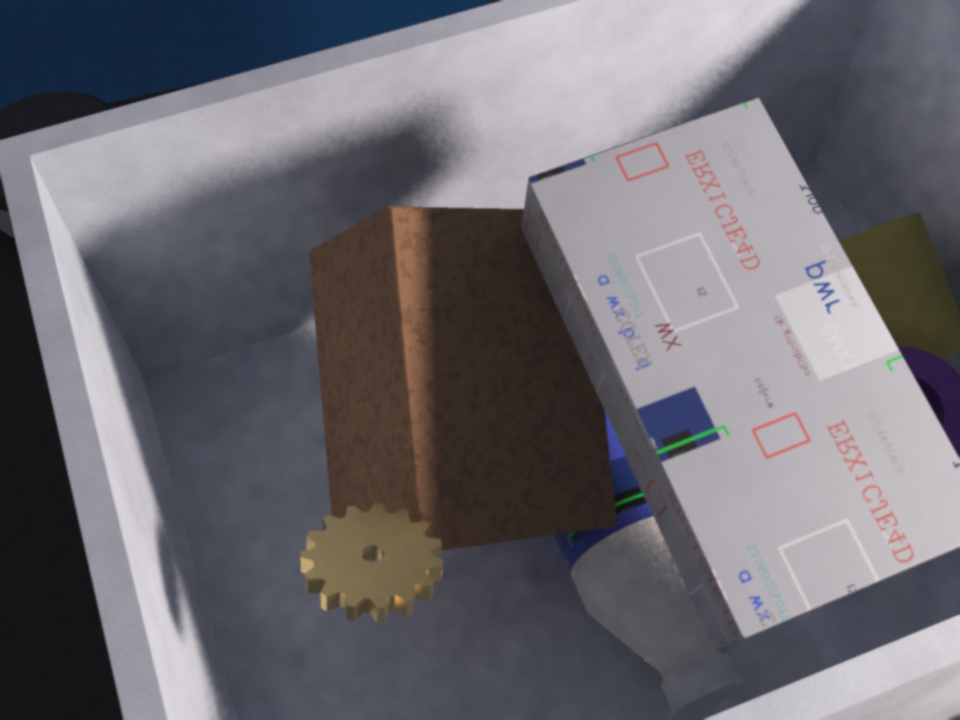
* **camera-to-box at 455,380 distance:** 426 mm
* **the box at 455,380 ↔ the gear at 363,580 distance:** 82 mm
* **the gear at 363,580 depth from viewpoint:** 385 mm
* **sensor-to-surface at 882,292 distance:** 508 mm
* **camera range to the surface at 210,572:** 528 mm
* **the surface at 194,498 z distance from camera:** 546 mm
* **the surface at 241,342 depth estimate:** 585 mm
